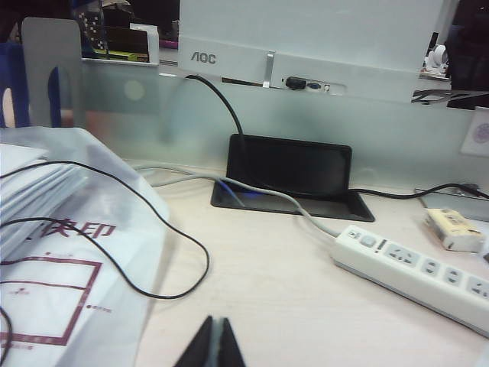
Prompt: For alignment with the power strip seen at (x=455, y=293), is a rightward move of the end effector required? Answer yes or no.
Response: yes

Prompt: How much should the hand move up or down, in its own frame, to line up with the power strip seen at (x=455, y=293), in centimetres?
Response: Shift 19 cm down.

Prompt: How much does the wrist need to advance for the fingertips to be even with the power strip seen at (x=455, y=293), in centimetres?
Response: 20 cm or so.

